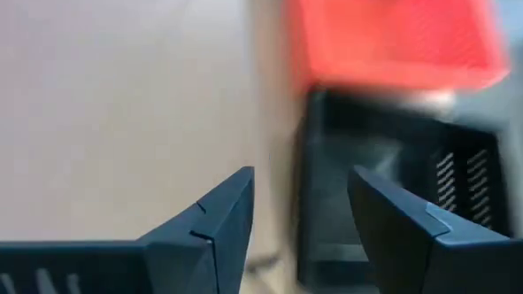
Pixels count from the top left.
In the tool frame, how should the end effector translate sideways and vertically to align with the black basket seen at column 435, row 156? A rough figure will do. The gripper should go 0.22 metres to the right and 0.12 metres down.
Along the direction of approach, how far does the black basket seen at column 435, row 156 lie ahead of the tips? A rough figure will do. 0.30 metres more.
